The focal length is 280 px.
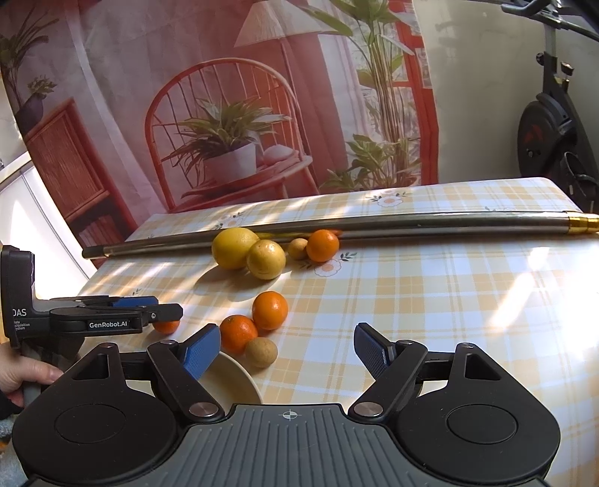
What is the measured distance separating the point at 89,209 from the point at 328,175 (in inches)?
27.14

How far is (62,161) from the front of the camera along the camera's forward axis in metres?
0.51

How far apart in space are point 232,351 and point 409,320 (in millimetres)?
163

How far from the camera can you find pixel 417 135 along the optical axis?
0.77m

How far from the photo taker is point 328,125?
0.70 metres

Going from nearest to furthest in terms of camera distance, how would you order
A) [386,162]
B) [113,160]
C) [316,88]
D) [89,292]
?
[89,292], [113,160], [316,88], [386,162]

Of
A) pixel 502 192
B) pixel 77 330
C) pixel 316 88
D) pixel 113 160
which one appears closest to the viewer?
pixel 77 330

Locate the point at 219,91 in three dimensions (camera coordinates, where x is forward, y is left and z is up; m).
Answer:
(0.571, 0.162, 0.411)

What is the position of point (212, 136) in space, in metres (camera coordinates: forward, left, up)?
(0.631, 0.185, 0.311)

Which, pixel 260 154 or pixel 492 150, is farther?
pixel 492 150

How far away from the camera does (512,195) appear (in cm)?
31.3

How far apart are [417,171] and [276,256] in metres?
0.77

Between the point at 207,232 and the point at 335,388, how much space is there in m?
0.30

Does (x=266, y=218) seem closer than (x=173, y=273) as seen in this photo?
No

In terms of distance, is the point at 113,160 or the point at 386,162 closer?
the point at 113,160

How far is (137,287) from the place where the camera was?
0.40 metres

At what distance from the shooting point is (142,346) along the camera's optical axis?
0.29 m

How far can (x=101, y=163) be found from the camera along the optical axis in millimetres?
566

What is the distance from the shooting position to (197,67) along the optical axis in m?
0.52

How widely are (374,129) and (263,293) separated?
0.69 metres

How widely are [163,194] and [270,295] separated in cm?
56.1

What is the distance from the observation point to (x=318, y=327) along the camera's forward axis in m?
0.25

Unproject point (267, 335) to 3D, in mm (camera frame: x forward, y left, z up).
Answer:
(264, 19, -70)
